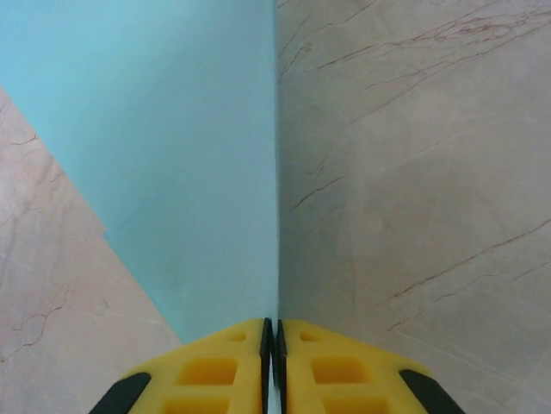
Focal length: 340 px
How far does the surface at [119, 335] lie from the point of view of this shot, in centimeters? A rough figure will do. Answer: 14 centimeters
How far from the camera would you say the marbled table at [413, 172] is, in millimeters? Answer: 94 millimeters
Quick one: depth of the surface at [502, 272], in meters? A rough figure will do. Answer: 0.09 meters
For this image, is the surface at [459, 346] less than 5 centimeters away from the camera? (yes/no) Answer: No
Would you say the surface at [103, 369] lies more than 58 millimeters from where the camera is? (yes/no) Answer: Yes
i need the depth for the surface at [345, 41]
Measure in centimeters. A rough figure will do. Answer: 10 centimeters
